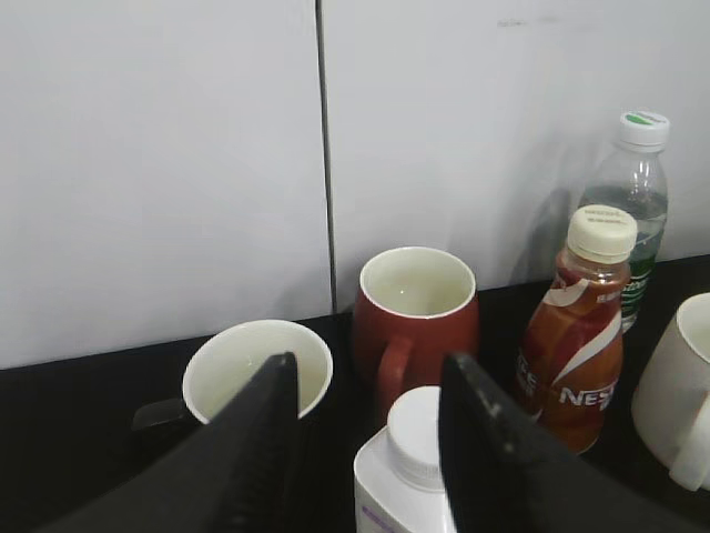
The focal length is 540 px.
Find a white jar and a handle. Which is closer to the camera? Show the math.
White jar: at (401, 496), depth ≈ 22.1 cm
Handle: at (395, 358), depth ≈ 32.4 cm
Compare the depths: 22.1 < 32.4
Closer to the camera: white jar
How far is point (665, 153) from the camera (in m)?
0.449
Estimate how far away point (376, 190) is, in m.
0.408
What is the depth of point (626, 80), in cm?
40.6
